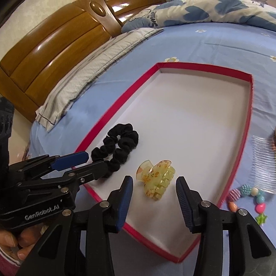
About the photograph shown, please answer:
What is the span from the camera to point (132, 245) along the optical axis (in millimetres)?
112

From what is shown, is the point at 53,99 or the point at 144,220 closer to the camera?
the point at 144,220

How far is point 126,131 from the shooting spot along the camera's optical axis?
191 millimetres

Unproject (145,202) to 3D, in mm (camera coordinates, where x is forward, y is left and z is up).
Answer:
(139, -8, -75)

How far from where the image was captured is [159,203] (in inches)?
5.20

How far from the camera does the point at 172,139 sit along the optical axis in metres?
0.17

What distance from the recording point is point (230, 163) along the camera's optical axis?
11.9 centimetres

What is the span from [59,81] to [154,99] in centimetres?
68.9

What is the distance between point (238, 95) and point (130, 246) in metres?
0.27

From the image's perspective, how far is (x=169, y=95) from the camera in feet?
0.74

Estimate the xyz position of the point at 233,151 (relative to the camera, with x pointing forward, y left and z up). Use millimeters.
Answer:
(124, -113, -14)

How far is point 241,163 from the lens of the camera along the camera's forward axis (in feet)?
0.37

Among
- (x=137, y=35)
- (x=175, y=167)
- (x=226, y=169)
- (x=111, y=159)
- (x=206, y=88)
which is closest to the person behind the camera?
(x=226, y=169)

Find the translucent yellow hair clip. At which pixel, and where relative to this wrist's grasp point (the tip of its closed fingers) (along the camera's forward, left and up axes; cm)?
(155,178), offset (-1.1, 0.0, 0.7)

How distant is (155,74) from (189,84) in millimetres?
93

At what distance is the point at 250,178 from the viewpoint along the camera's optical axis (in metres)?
0.10

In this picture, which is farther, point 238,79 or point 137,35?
point 137,35

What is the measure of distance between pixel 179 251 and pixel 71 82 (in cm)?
56.4
